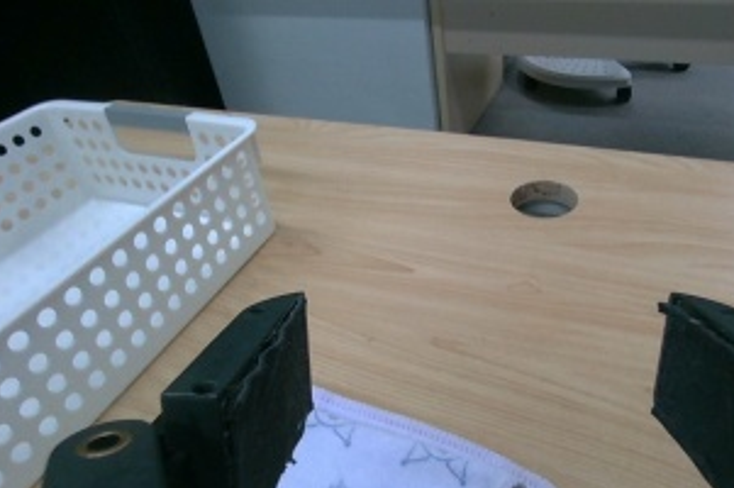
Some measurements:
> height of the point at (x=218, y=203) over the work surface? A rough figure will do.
It's 0.05 m up.
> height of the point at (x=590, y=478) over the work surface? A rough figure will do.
It's 0.00 m up.
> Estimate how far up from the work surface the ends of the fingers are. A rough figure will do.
I'd estimate 0.14 m.
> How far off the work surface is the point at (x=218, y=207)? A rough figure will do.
It's 0.05 m up.
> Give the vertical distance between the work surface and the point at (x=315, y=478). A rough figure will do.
Its height is 0.03 m.
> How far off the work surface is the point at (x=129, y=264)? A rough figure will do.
Its height is 0.06 m.
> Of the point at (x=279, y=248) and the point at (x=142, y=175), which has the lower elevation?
It's the point at (x=279, y=248).
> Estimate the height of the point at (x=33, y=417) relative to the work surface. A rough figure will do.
Its height is 0.03 m.
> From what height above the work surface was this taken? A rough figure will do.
The camera is at 0.22 m.
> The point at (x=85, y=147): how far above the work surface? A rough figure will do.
It's 0.05 m up.
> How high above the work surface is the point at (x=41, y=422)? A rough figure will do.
It's 0.03 m up.
